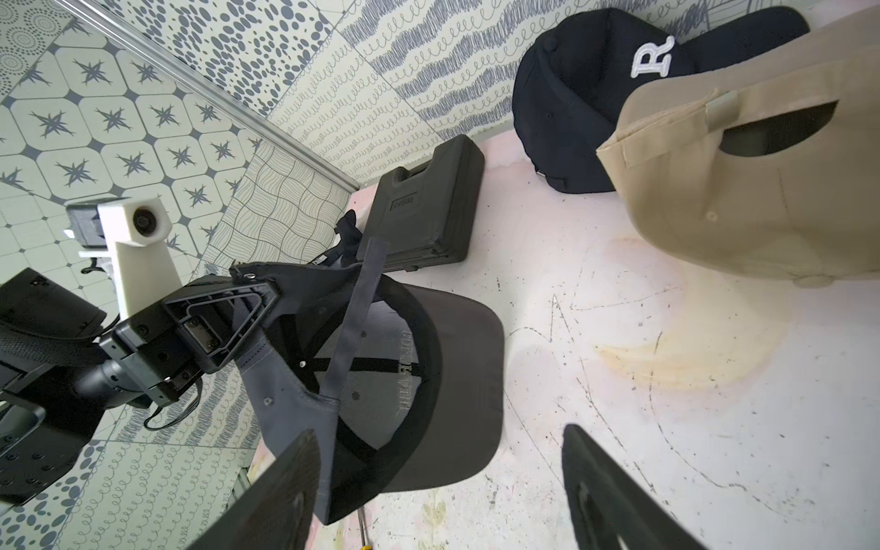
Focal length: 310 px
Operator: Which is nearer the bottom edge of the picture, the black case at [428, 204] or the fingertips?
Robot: The fingertips are nearer the bottom of the picture than the black case at [428, 204].
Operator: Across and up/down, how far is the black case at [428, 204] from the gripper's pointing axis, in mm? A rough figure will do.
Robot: In the gripper's frame, pointing the fingers straight at the black case at [428, 204] calls for a shift of 15 mm left and 40 mm down.
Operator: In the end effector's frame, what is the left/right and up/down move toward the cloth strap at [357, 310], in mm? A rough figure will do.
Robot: It's 60 mm left and 40 mm down in the gripper's frame.
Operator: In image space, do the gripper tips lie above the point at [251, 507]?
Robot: Yes.
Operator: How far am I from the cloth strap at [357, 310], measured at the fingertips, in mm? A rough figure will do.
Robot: About 149 mm straight-line.
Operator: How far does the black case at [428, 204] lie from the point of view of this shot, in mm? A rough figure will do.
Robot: It's roughly 471 mm from the lens.
